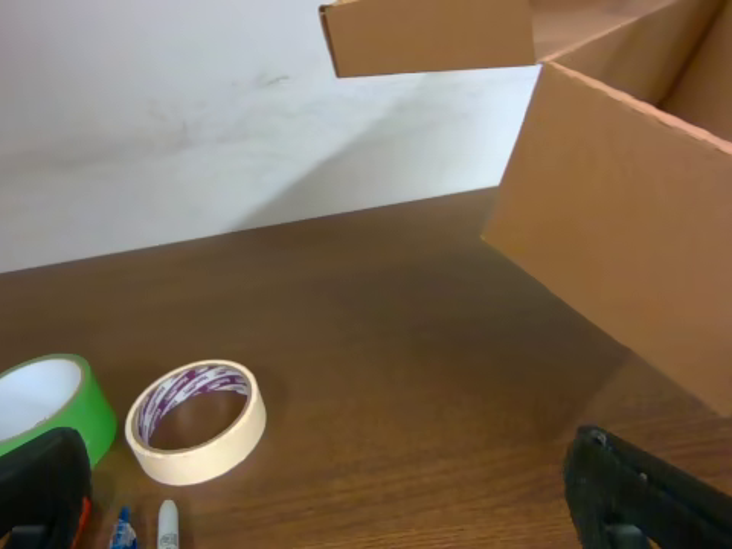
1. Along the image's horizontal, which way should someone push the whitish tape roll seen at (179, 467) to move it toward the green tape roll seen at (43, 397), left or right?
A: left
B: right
A
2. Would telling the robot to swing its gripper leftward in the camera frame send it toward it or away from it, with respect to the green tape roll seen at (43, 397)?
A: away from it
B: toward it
B
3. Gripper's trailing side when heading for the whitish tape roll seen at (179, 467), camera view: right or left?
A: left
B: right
B
